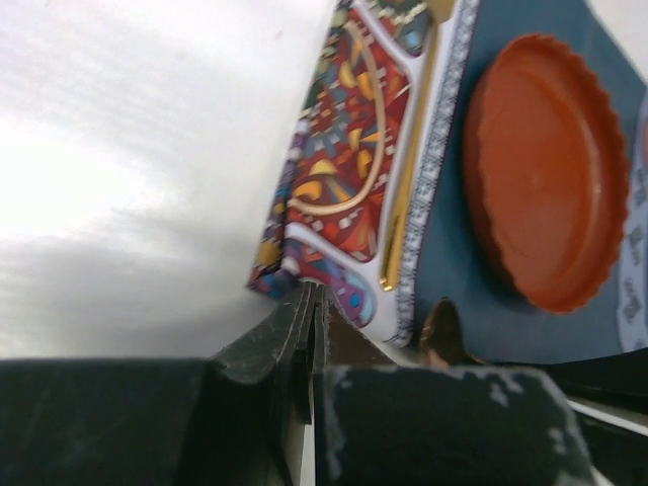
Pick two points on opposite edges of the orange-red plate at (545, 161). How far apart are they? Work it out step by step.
Actual size ≈ 17.7 cm
Opposite edges: (546, 36), (546, 310)
Apparent size = 310 - 36 = 274 px
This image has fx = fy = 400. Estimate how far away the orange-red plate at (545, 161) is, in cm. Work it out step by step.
Distance = focal length * actual size / apparent size = 400 * 17.7 / 274 = 25.8 cm
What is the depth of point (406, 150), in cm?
20.1
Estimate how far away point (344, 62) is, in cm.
17.5
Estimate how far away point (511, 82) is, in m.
0.250
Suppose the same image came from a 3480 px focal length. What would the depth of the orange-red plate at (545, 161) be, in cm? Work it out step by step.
Distance = focal length * actual size / apparent size = 3480 * 17.7 / 274 = 224.8 cm
